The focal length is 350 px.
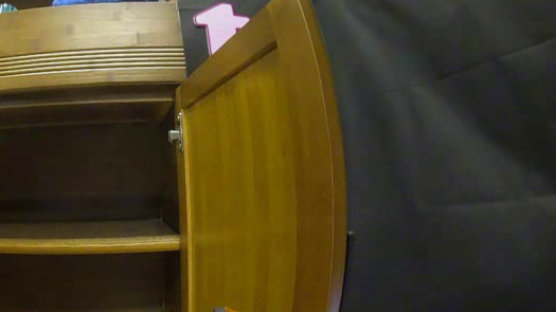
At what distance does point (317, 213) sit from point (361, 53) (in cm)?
103.2

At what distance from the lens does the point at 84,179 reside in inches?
25.59

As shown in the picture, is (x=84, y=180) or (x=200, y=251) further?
(x=84, y=180)

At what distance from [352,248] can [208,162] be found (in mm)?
833

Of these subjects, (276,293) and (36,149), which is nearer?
(276,293)

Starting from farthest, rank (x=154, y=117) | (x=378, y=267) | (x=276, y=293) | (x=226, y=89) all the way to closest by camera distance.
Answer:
1. (x=378, y=267)
2. (x=154, y=117)
3. (x=226, y=89)
4. (x=276, y=293)

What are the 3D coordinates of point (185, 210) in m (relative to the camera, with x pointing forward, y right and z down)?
(0.394, -0.110, 0.076)

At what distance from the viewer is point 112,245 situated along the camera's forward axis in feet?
1.210

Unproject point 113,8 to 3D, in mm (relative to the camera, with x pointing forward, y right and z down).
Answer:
(386, -201, -236)

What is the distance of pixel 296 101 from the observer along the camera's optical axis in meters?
0.193

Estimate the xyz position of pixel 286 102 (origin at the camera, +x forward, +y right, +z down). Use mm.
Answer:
(202, 6, -36)

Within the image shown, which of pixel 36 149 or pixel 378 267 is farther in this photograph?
pixel 378 267

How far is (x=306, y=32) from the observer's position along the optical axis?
0.580 ft

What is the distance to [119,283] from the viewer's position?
2.145 ft

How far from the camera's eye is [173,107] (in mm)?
453

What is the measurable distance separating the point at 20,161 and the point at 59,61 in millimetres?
418

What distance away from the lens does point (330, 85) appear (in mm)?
176

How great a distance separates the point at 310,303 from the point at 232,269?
0.119m

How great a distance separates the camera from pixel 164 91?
0.420 m

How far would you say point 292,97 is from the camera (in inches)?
7.71

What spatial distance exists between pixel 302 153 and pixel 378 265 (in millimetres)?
896

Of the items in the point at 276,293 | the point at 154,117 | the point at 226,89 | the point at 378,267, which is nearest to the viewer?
the point at 276,293

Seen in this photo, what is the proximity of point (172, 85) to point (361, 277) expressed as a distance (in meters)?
0.876
